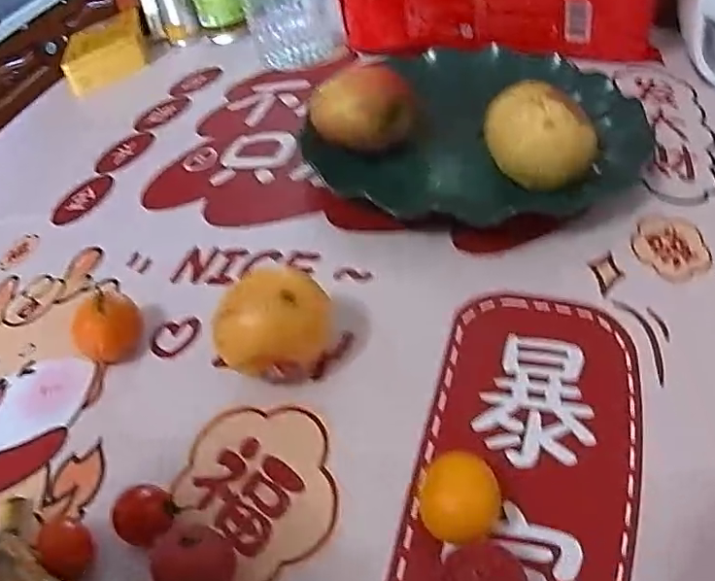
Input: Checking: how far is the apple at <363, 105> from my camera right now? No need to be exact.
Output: 14 inches
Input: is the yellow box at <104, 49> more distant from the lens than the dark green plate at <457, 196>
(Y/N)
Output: Y
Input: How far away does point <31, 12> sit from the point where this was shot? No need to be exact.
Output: 55 inches
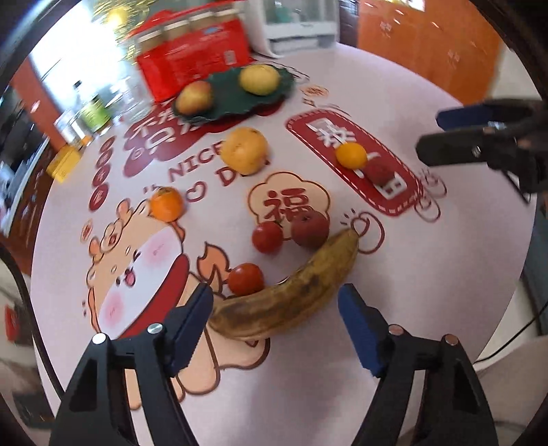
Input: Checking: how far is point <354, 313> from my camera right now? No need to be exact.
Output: 4 inches
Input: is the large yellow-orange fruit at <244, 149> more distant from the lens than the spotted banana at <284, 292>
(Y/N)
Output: Y
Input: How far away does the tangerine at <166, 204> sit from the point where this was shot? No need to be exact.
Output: 8 inches
